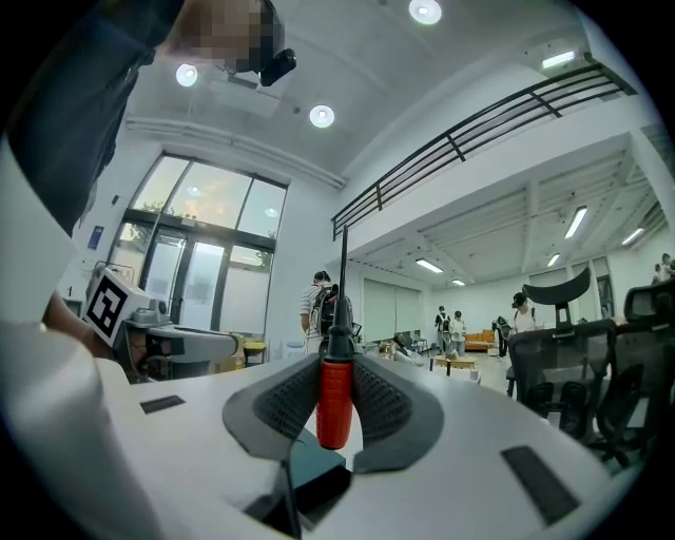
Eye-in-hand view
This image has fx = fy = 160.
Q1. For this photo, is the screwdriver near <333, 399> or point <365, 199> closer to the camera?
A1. screwdriver near <333, 399>

